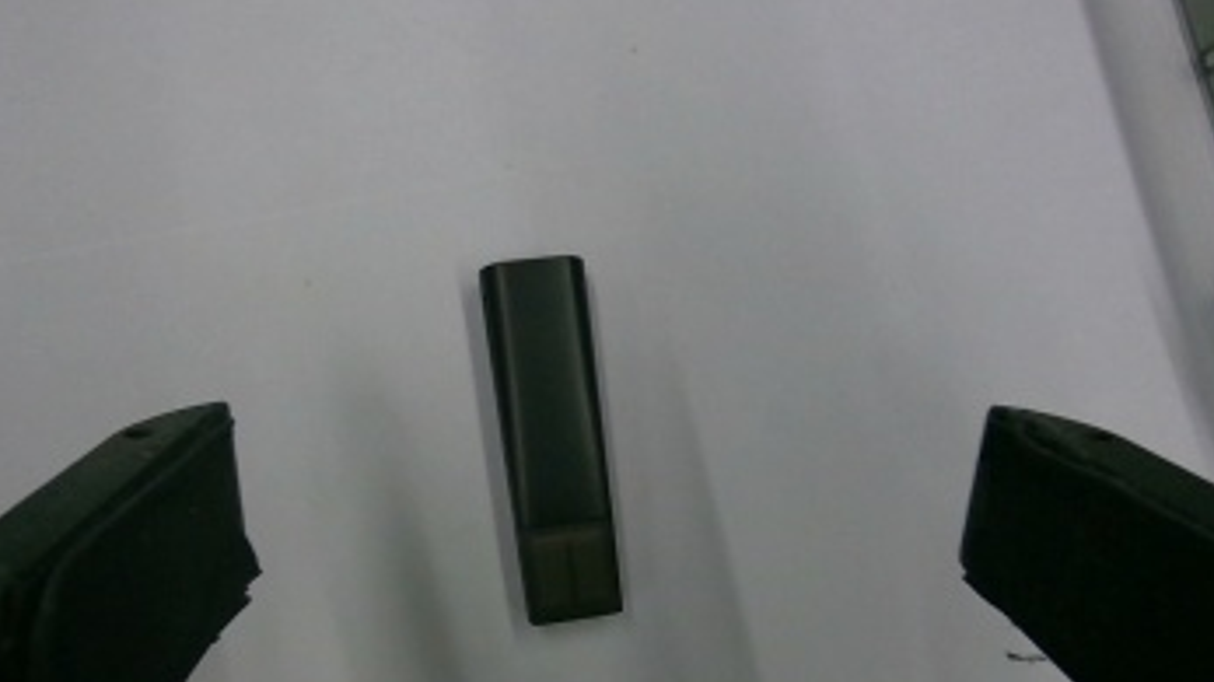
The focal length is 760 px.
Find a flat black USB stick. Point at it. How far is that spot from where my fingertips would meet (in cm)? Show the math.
Where the fingertips would meet: at (597, 427), depth ≈ 11.2 cm
Flat black USB stick: at (551, 438), depth ≈ 13.0 cm
Forward = object depth - fingertip depth = 13.0 - 11.2 = 1.8 cm
Right of the fingertips ≈ -0.6 cm
Down from the fingertips ≈ 0.3 cm
Distance = sqrt(forward^2 + right^2 + down^2) = sqrt(1.8^2 + (-0.6)^2 + 0.3^2) = 1.9 cm
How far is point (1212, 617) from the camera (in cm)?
6.4
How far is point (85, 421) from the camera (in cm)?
13.1
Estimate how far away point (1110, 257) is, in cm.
15.0
